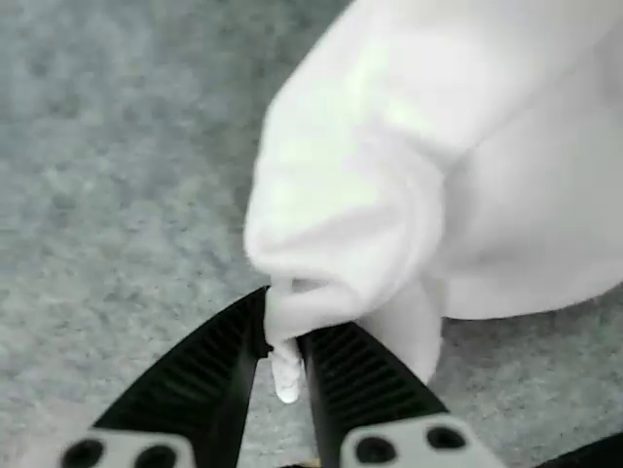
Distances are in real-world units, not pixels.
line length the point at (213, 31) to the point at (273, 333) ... 0.075 m.
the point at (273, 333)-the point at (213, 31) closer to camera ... The point at (213, 31).
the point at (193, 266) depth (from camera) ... 0.131 m.
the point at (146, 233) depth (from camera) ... 0.124 m.
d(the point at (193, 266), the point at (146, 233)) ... 0.017 m.
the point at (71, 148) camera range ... 0.109 m.
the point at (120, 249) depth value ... 0.126 m.
